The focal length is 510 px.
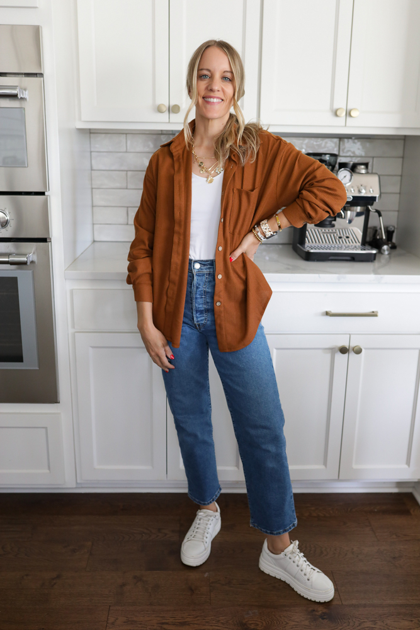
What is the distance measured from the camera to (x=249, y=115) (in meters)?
1.96

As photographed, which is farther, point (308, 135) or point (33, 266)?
point (308, 135)

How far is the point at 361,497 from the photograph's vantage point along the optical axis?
2115 mm

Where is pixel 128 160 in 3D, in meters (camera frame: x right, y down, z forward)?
(-0.37, -0.70, 2.30)

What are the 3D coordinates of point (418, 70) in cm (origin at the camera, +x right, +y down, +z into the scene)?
(79, -93, 194)

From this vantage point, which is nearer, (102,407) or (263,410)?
(263,410)

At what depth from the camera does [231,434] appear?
1974mm

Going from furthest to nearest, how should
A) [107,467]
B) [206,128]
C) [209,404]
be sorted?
[107,467]
[209,404]
[206,128]

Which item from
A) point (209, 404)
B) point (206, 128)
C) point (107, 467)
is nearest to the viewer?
point (206, 128)

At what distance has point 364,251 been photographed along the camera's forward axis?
2049 mm

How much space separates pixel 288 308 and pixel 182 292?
0.54 meters

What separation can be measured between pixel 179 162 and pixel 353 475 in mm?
1393

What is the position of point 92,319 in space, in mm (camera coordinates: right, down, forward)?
(-427, 17, 1859)

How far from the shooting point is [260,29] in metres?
1.89

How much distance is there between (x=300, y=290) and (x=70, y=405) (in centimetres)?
96

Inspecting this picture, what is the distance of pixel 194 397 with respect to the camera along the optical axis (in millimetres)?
1619

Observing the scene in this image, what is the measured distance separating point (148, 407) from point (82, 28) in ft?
4.67

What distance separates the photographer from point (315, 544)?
1.82 meters

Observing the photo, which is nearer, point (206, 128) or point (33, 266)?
point (206, 128)

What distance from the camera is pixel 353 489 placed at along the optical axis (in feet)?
7.03

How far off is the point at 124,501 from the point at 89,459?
9.3 inches

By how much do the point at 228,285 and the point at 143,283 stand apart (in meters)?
0.26

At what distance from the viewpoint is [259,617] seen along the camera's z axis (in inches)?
59.6
